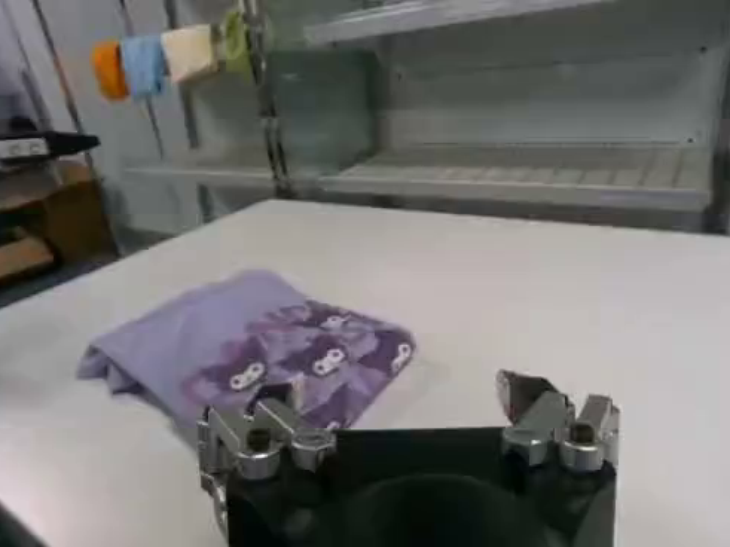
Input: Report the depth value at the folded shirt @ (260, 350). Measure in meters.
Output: It's roughly 0.387 meters from the lens.
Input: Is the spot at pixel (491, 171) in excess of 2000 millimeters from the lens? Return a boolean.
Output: false
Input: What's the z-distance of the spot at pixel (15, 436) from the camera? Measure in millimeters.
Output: That's 390 millimeters.
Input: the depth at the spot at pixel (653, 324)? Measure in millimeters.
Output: About 395 millimeters from the camera.
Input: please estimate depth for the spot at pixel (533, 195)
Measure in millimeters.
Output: 1019 millimeters or so.
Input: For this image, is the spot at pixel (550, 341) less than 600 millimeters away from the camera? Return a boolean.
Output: true
